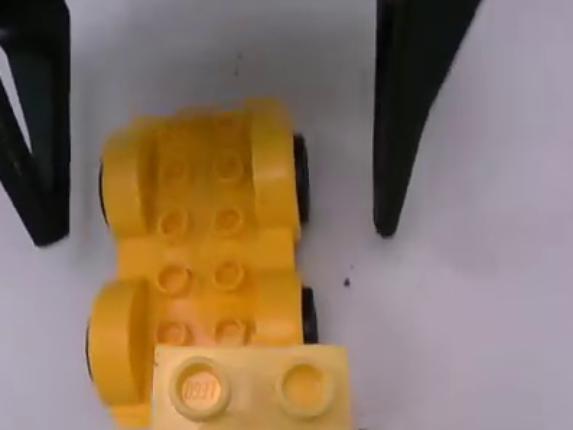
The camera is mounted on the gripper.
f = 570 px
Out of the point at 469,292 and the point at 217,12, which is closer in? the point at 469,292
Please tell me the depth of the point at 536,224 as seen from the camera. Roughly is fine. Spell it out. eighteen centimetres
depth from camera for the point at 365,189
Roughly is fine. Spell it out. nineteen centimetres
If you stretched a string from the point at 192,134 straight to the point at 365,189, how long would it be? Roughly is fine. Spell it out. six centimetres
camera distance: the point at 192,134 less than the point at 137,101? yep
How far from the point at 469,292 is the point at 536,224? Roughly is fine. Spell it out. three centimetres
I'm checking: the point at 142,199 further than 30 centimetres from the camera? nope
